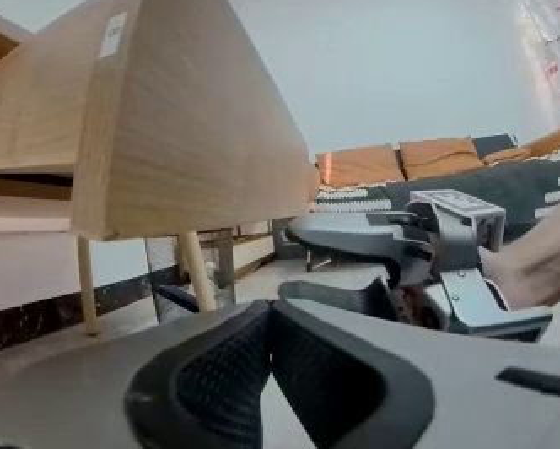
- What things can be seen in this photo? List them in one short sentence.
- There are black gripper fingers, a grey and silver mechanical gripper, part of a person's arm or hand, a piece of wooden furniture with legs, a dark sofa, orange cushions and a pale wall.
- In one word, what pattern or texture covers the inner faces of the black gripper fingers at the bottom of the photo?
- Mesh
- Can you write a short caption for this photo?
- A wide-angle view from a gripper in a living room, with another mechanical gripper nearby and a sofa in the background.
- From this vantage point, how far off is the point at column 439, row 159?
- 1.341 m.
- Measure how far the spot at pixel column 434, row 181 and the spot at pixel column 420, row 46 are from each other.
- 1.267 m.
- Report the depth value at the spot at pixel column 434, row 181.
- 1.132 m.
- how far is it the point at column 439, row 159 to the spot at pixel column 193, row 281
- 1.475 m.
